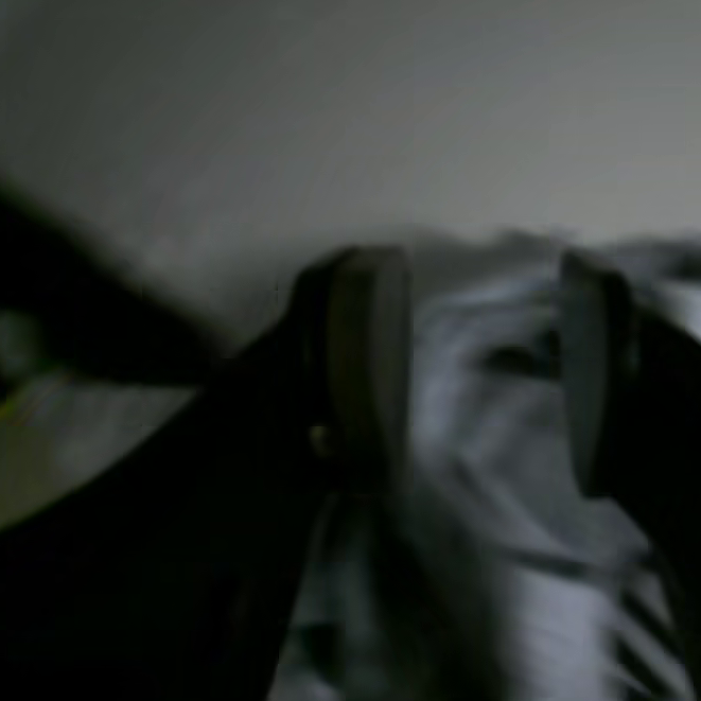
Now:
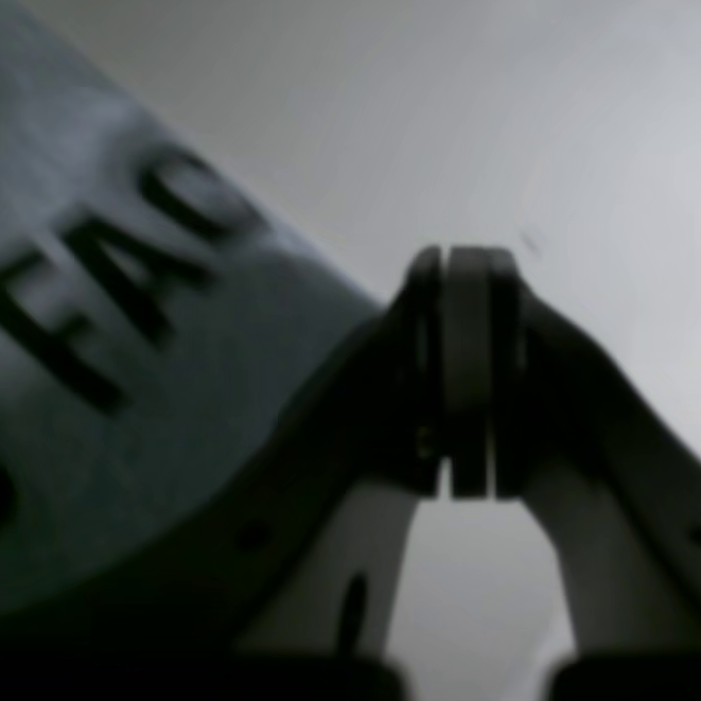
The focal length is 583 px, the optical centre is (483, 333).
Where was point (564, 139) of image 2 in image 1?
out of view
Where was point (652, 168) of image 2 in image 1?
out of view
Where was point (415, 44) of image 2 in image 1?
out of view
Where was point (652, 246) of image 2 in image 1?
out of view
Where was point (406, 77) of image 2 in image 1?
out of view
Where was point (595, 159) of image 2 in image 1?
out of view
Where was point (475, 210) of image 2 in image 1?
out of view
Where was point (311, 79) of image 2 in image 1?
out of view
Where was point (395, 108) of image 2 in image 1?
out of view
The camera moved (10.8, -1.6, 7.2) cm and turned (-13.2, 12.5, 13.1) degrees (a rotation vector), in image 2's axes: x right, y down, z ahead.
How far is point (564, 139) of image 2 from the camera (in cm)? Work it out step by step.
Same point in image 1: out of view, so can't triangulate
Depth by eye: about 16.1 cm
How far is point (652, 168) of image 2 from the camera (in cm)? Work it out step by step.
Same point in image 1: out of view, so can't triangulate
Depth by eye: about 16.3 cm
